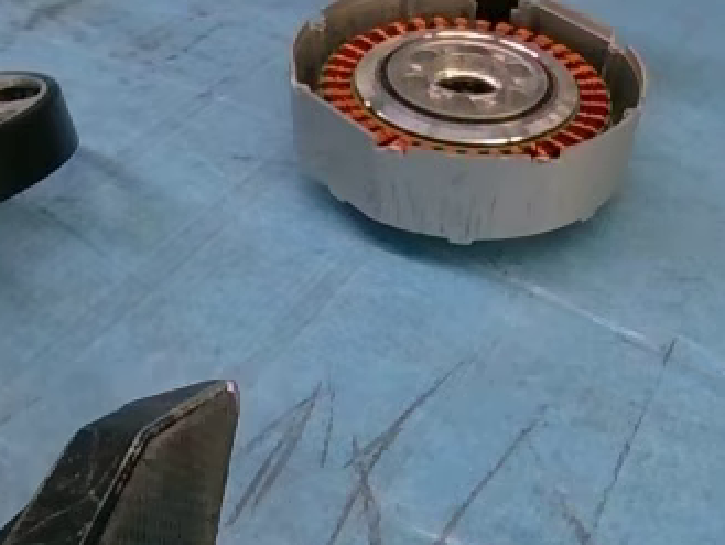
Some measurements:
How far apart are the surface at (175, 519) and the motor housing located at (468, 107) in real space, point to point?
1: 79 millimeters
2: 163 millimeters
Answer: 2
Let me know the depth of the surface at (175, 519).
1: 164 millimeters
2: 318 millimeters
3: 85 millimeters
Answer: 3
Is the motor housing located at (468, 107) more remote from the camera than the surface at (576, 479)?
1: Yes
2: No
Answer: 1
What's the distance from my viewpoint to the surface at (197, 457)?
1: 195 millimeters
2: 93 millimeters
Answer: 2
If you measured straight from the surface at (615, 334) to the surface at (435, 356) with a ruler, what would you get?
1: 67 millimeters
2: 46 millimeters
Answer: 2
